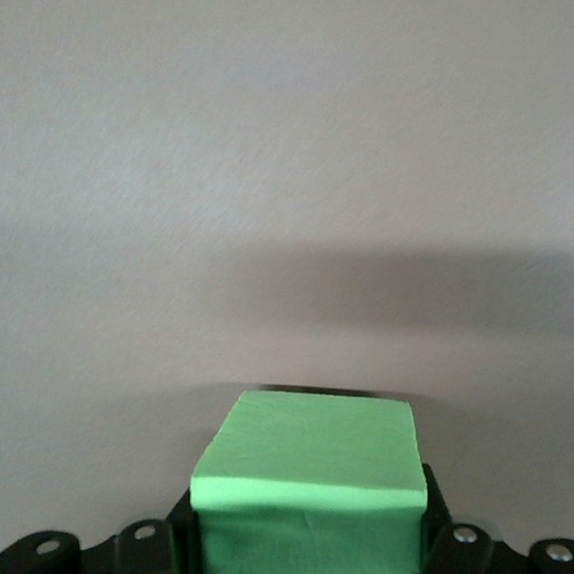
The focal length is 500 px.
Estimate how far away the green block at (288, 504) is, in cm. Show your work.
True size ≈ 5.9 cm
Edge pixels: (191, 504), (425, 504)
Size in pixels = 425 − 191 = 234 px
Depth = focal length × true size ÷ size in pixels = 500 × 5.9 ÷ 234 = 12.6 cm
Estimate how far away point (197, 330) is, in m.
0.191
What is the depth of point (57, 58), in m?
0.176
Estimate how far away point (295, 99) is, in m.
0.179
